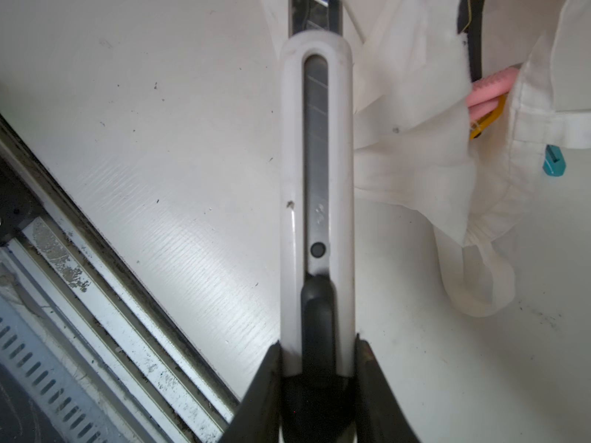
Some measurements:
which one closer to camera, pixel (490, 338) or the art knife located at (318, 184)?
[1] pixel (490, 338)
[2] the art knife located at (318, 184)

[2]

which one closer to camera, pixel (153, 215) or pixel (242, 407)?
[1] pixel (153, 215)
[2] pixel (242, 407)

[2]

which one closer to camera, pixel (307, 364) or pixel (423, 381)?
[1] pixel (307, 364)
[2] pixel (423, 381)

[1]

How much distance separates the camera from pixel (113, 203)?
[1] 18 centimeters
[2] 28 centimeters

[2]

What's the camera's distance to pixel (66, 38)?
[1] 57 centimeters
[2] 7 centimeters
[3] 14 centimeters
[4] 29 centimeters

[4]

